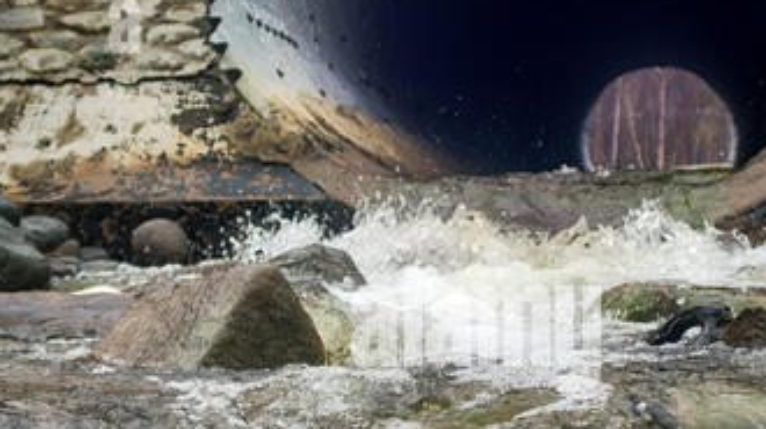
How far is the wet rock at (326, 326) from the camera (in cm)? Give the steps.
Edge pixels: (307, 280), (343, 361)
Actual span ~ 32.9 cm
Span in the image = sqrt((343 - 307)**2 + (361 - 280)**2) = 89 px
Focal length ~ 1030 px
Distance = focal length * actual span / span in the image = 1030 * 32.9 / 89 = 380.8 cm
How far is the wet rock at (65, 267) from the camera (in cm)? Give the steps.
Edge pixels: (50, 266), (81, 265)
Actual span ~ 16.8 cm
Span in the image = sqrt((81 - 50)**2 + (266 - 265)**2) = 31 px
Distance = focal length * actual span / span in the image = 1030 * 16.8 / 31 = 558.2 cm
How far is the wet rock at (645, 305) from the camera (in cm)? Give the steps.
Edge pixels: (599, 302), (680, 302)
Actual span ~ 33.0 cm
Span in the image = 680 - 599 = 81 px
Distance = focal length * actual span / span in the image = 1030 * 33.0 / 81 = 419.6 cm
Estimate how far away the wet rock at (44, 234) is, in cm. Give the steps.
Edge pixels: (19, 228), (69, 228)
Actual span ~ 28.7 cm
Span in the image = 69 - 19 = 50 px
Distance = focal length * actual span / span in the image = 1030 * 28.7 / 50 = 591.2 cm
